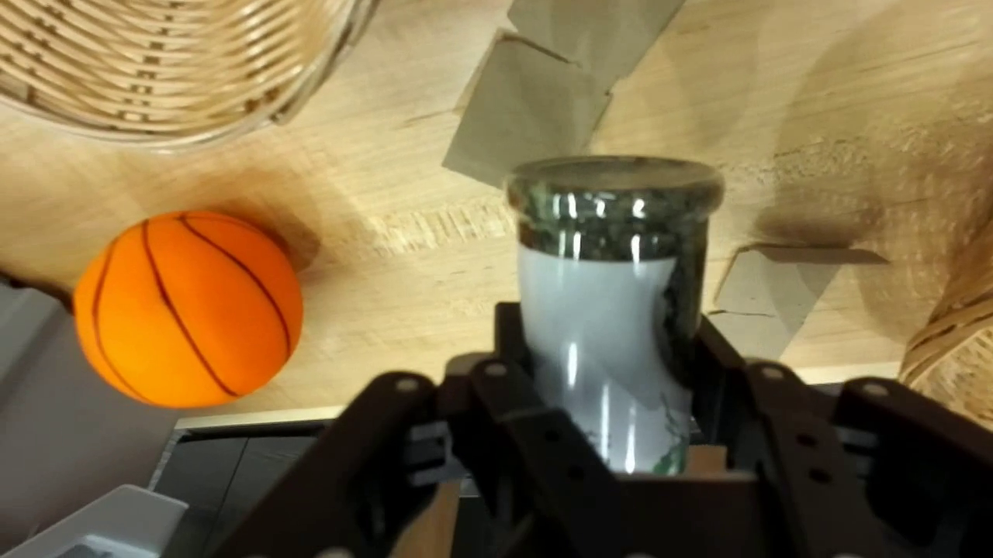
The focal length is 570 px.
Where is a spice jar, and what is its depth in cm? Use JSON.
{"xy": [615, 211], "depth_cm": 12.3}
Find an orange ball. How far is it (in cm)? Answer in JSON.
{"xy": [188, 301], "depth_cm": 21.5}
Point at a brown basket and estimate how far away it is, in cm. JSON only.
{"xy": [157, 74], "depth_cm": 17.1}
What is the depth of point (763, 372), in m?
0.12
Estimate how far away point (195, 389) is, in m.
0.23
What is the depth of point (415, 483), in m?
0.12
